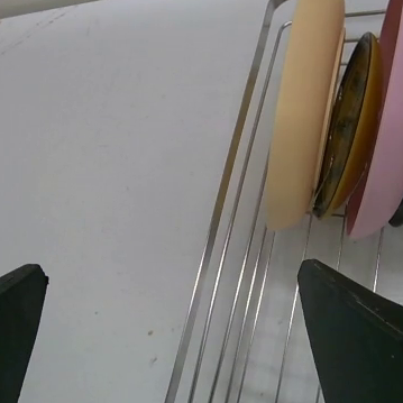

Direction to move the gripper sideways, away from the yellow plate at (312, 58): left.
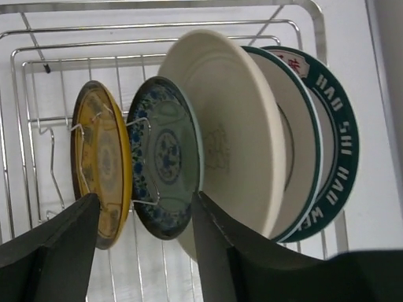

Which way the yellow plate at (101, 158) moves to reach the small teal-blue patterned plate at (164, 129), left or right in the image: right.
